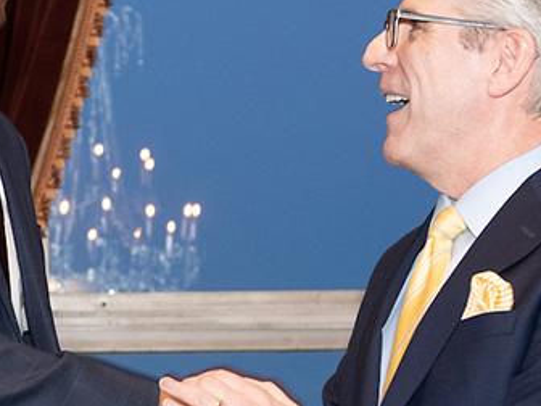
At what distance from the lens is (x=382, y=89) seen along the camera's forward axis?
8.97ft

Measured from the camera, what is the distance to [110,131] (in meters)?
5.48

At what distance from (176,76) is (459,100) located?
3.06m

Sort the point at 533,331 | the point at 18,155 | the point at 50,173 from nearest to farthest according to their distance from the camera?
the point at 533,331 < the point at 18,155 < the point at 50,173

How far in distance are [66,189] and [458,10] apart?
3.03 meters

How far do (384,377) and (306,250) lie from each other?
9.69ft

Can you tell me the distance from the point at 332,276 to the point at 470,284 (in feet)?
10.2

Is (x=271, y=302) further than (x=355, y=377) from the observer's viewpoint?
Yes

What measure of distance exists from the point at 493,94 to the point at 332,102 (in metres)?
3.01

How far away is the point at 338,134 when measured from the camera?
18.1 ft

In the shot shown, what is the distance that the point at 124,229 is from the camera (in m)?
5.43

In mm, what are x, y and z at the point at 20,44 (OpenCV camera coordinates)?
(-721, -457, 5100)

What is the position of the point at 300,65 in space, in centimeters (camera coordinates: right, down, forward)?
(9, -43, 556)

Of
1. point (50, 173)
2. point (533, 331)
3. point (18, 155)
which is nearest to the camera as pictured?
point (533, 331)

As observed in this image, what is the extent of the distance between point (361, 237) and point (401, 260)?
2.74 meters

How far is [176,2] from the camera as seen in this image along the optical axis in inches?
219

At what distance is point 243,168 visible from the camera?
5.49 meters

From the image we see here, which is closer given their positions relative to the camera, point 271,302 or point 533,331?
point 533,331

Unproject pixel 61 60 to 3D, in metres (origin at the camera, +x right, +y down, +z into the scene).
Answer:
(-0.60, -0.41, 5.10)

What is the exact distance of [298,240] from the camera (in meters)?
5.44

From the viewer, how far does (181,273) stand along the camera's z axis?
542 centimetres

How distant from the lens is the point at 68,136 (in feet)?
16.7

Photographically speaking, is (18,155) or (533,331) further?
(18,155)
